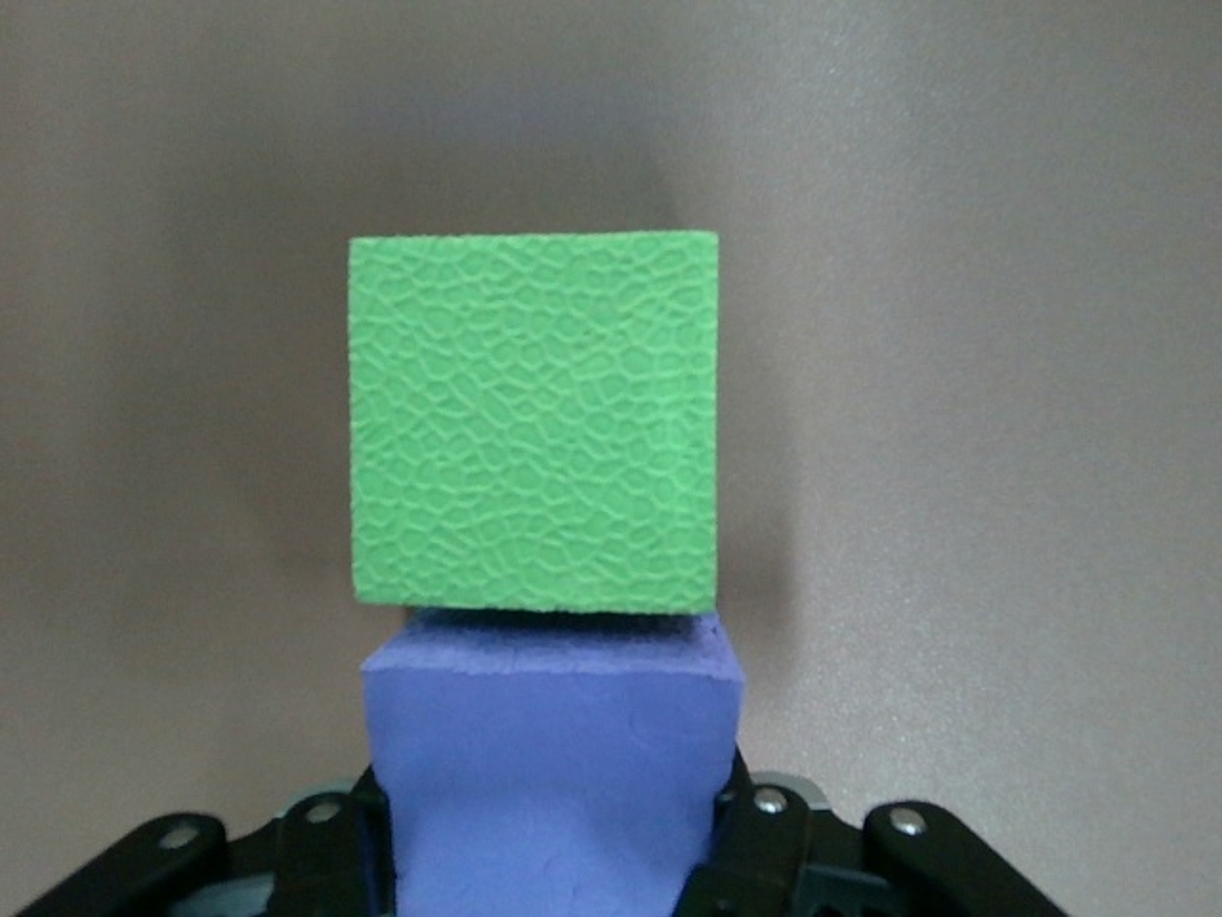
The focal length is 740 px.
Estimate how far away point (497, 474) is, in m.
0.120
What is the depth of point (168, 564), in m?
0.188
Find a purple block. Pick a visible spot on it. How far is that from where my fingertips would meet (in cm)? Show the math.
Where the fingertips would meet: at (566, 731), depth: about 16.4 cm
Purple block: at (554, 749), depth: about 11.2 cm
Forward = object depth - fingertip depth = 11.2 - 16.4 = -5.2 cm
Right of the fingertips: about 0.2 cm
Down from the fingertips: about -1.6 cm
Distance = sqrt(forward^2 + right^2 + down^2) = sqrt((-5.2)^2 + 0.2^2 + (-1.6)^2) = 5.4 cm
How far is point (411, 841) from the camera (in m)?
0.117
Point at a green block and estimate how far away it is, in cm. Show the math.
Position in the image: (537, 371)
Edges: (533, 235), (533, 610)
Span in pixels = 610 - 235 = 375 px
Physical span: about 6.0 cm
Distance = focal length * physical span / span in pixels = 740 * 6.0 / 375 = 11.8 cm
